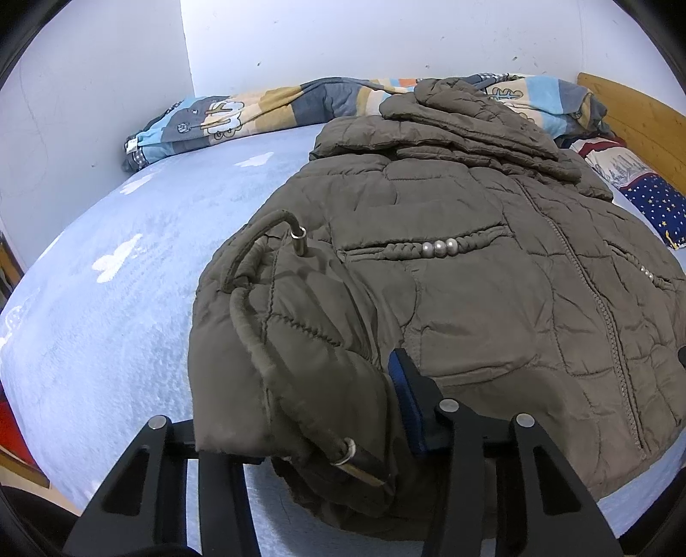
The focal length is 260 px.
Would you say the brown jacket seen at (450, 300) lies more than 3 inches from where the camera is? True or false?
true

Depth difference? the bed seen at (128, 300) vs. the spot at (470, 269). Answer in a sentence.
Behind the spot at (470, 269), at a greater camera distance, sits the bed seen at (128, 300), by 1.4 inches.

In this picture, how far from the camera is the spot at (267, 175)? Answer in a sentence.
Along the camera's viewing axis, the spot at (267, 175) is 13.7 inches out.

I'd like the distance from the camera to the spot at (427, 420). Answer in a sentence.
The spot at (427, 420) has a depth from the camera of 2.7 inches.

Find the distance between the spot at (182, 101) and the camera. Answer in a sentence.
The camera is separated from the spot at (182, 101) by 29.3 inches.

How far into the scene is the spot at (556, 231), counting from the camera? Answer in a sentence.
Along the camera's viewing axis, the spot at (556, 231) is 6.6 inches out.

